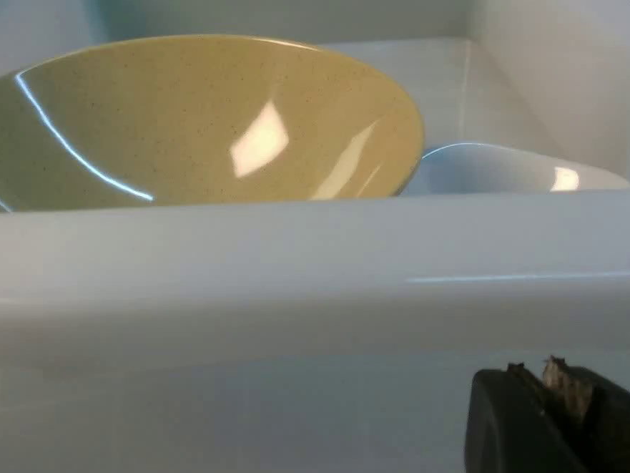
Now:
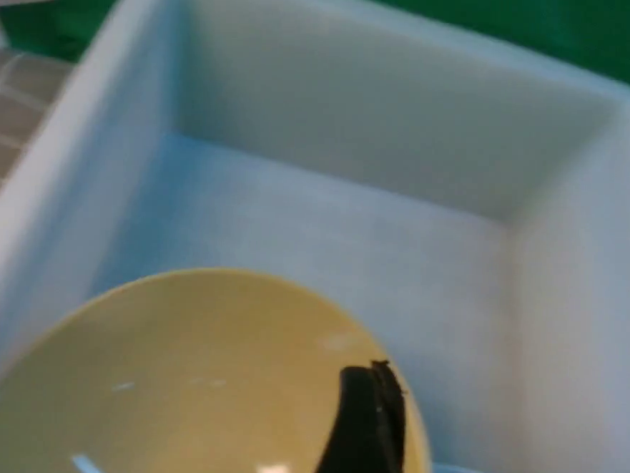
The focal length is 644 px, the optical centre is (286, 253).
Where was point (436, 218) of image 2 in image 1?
[420, 57]
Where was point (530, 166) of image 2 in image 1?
out of view
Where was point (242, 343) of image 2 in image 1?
[235, 112]
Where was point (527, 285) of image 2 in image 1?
[523, 58]
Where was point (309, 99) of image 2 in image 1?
out of view
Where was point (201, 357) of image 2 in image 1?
[197, 136]
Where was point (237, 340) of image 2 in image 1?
[229, 111]
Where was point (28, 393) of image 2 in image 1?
[14, 126]
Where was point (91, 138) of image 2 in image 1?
out of view
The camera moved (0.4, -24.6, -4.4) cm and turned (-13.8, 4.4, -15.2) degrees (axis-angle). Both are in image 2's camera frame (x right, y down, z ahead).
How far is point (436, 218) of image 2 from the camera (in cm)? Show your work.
In image 1: (420, 57)
Lens distortion: small
Without the rotation = (420, 57) rotated by (13.8, -4.4, 15.2) degrees = (453, -81)
Disparity in y = -81 - 218 = -299 px
Pixels from centre = -81 - 253 = -334 px
Depth = (focal length * move down - pixels from centre * move ahead) / disparity = (644 * (-24.6) - (-334) * (-4.4)) / (-299) = (-15842.4 - 1469.6) / (-299) = -17312 / (-299) = 57.9 cm
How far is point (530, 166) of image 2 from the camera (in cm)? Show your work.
In image 1: out of view, so can't triangulate
Estimated depth ≈ 54.6 cm
